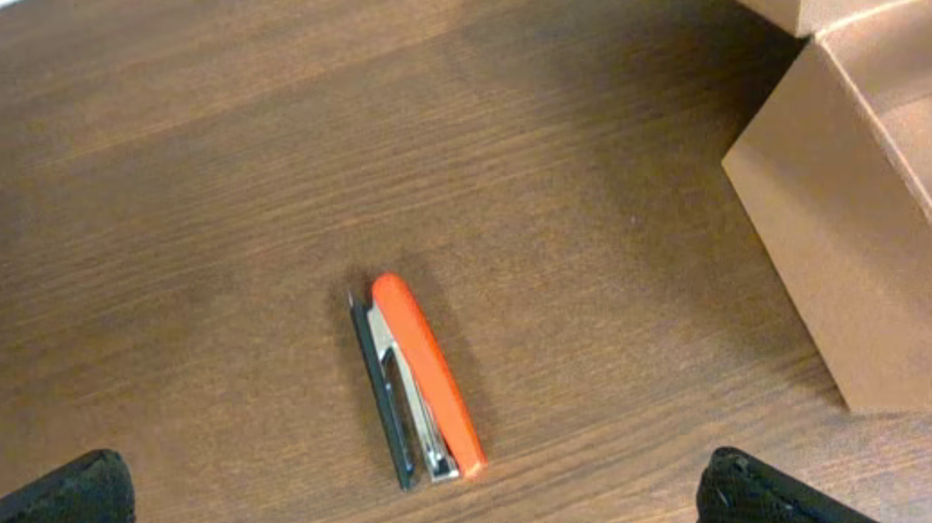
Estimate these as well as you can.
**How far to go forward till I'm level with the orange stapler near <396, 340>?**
166 millimetres.

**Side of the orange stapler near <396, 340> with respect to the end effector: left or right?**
Left.

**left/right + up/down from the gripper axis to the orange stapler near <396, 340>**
11 millimetres left, then 81 millimetres down.

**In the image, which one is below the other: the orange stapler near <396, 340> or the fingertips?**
The fingertips.

